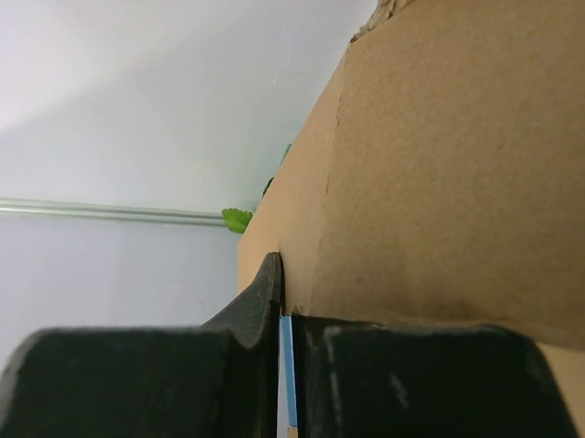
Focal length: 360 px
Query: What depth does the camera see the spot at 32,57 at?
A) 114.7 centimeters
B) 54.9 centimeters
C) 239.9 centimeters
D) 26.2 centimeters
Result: B)
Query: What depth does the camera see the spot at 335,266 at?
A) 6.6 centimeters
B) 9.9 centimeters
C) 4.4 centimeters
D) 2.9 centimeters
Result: B)
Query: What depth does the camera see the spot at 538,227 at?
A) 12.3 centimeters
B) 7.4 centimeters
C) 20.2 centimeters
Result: B)
